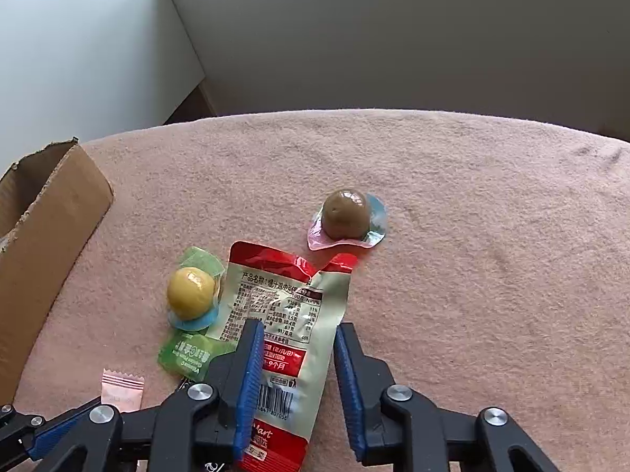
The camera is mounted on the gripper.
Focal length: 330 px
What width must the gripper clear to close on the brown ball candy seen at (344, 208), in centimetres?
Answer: 2.4 centimetres
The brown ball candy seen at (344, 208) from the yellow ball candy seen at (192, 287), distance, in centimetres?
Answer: 8.5 centimetres
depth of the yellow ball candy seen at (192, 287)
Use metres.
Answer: 0.155 metres
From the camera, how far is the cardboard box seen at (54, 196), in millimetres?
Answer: 185 millimetres
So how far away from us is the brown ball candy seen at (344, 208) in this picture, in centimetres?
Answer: 16.0 centimetres
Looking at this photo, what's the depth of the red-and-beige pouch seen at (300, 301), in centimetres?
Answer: 13.0 centimetres
